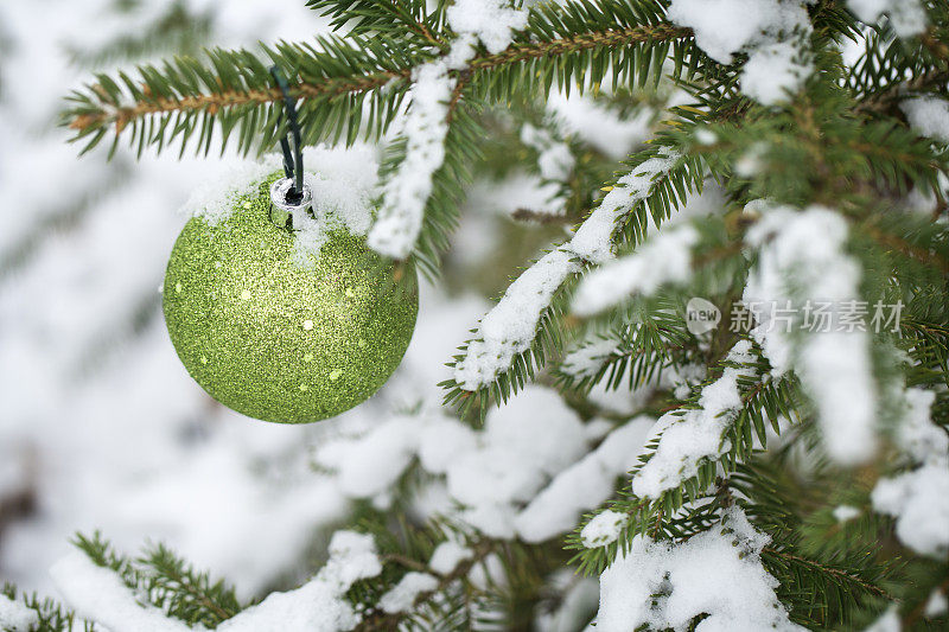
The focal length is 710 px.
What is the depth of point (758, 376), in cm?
16.0
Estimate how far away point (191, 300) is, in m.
0.171
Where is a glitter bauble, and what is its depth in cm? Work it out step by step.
Pixel: (285, 316)
Endpoints: (166, 278), (403, 353)
Span in pixels = √((403 − 166)² + (353 − 278)²) = 249 px
Real span ≈ 6.0 cm
Distance from the camera = focal length × real span ÷ span in pixels = 710 × 6.0 ÷ 249 = 17.1 cm
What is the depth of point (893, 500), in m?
0.122
